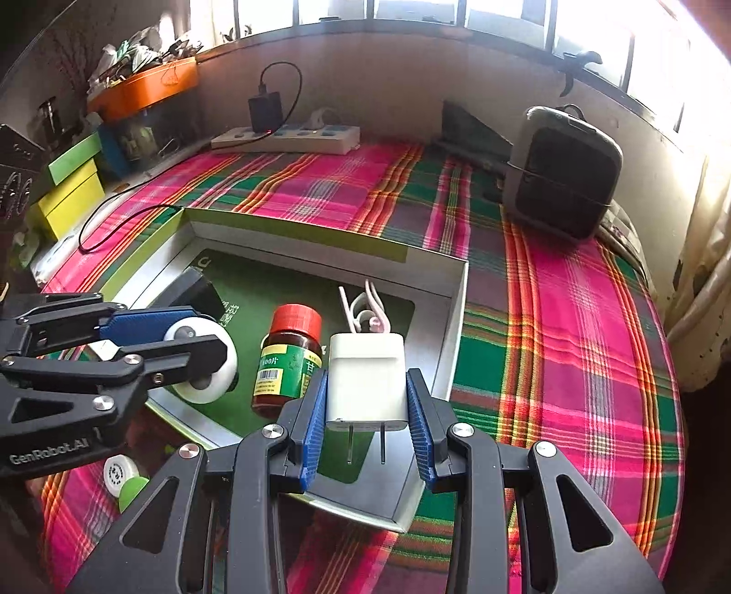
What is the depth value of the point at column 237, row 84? 15.3in
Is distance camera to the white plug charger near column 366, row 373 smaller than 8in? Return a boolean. true
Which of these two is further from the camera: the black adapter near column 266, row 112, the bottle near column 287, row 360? the black adapter
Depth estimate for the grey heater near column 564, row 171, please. 7.5in
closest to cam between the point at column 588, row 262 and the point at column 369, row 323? the point at column 369, row 323
